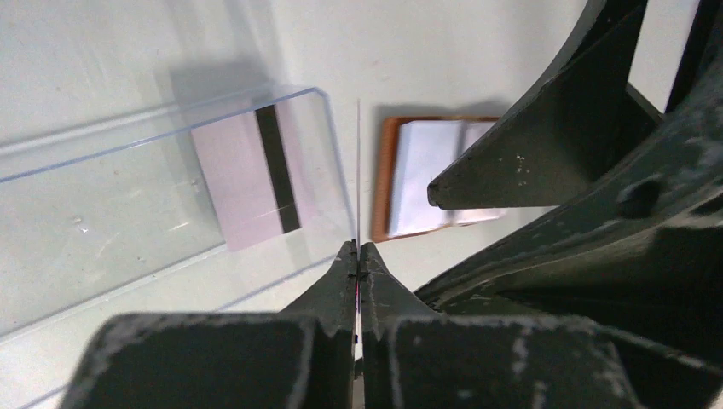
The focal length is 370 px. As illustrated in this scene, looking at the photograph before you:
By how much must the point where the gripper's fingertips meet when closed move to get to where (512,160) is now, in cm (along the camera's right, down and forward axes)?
(6.4, -3.8, 0.5)

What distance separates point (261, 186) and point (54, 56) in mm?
118

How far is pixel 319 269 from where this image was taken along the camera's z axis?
284mm

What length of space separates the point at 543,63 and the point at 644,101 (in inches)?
9.51

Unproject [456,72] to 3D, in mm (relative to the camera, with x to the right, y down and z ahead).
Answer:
(74, -107, 294)

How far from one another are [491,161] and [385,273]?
0.257 ft

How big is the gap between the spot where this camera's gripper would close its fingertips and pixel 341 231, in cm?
13.5

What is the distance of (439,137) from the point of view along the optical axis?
295mm

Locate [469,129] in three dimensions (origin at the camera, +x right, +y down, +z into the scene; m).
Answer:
(0.089, -0.065, 0.311)

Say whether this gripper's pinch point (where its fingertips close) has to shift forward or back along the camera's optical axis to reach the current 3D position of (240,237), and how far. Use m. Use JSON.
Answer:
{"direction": "forward", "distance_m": 0.092}

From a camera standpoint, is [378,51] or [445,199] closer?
[445,199]

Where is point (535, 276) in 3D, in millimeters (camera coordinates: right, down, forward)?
(47, 19, 99)

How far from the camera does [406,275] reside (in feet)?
1.111

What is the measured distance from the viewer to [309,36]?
8.83 inches

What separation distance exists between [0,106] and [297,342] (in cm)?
21.1

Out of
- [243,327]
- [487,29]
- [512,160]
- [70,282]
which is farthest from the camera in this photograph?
[487,29]

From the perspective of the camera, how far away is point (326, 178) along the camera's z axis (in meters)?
0.261

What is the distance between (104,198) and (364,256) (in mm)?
155

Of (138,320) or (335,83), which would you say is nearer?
(138,320)

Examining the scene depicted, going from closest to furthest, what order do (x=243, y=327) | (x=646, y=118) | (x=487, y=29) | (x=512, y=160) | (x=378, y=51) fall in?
(x=243, y=327)
(x=646, y=118)
(x=512, y=160)
(x=378, y=51)
(x=487, y=29)

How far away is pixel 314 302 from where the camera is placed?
8.6 cm

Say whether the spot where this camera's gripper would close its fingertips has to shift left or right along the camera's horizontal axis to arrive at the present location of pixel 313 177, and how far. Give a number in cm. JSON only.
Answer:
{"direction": "left", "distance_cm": 3.4}

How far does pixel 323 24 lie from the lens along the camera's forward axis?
0.742 feet

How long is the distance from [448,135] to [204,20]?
0.633 feet

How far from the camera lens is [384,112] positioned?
270mm

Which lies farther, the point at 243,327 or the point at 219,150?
the point at 219,150

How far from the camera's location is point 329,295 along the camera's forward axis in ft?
0.298
